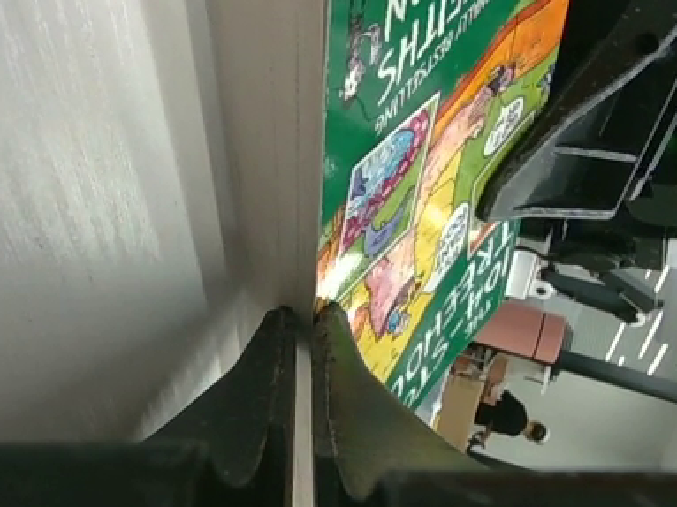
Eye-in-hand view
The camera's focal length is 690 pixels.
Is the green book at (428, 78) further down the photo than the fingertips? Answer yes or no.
No
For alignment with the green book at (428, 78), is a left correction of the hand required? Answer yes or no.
No
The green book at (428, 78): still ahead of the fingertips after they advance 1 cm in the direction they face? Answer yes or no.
Yes
